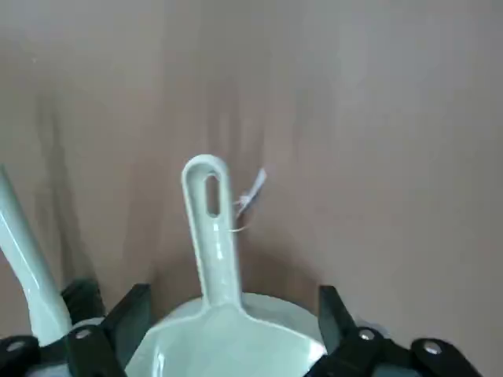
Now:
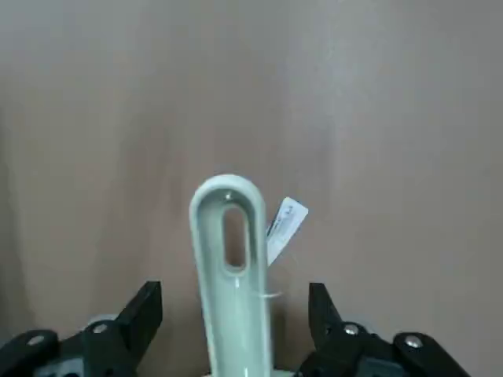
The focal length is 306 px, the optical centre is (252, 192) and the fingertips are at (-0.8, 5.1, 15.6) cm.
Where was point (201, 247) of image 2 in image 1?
[191, 205]
